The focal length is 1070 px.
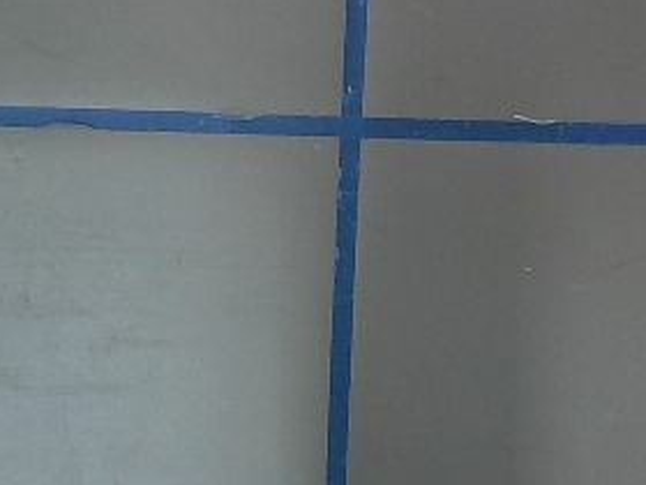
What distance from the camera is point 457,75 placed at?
0.50 meters

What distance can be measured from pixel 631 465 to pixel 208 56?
28.2 centimetres

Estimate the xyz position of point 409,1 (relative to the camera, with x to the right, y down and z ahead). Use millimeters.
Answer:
(40, -112, 499)

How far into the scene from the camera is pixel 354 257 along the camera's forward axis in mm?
509

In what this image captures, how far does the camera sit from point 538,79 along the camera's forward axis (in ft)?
1.66

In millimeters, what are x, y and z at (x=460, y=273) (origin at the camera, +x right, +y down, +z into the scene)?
(65, 15, 513)

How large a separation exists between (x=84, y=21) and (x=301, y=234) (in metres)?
0.14

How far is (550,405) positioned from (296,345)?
126 mm

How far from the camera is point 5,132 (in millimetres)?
492

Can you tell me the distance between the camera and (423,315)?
1.685 feet

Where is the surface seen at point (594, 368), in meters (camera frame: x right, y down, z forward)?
(0.129, 0.060, 0.522)

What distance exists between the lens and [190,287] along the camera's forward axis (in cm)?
50.5

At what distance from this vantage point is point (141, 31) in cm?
49.2

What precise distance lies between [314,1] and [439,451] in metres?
0.22

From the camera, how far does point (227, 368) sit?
1.674 ft

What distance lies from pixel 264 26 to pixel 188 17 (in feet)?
0.12

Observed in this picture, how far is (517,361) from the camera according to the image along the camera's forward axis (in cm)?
51.9

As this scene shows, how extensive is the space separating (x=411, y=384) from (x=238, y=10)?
19.5 cm
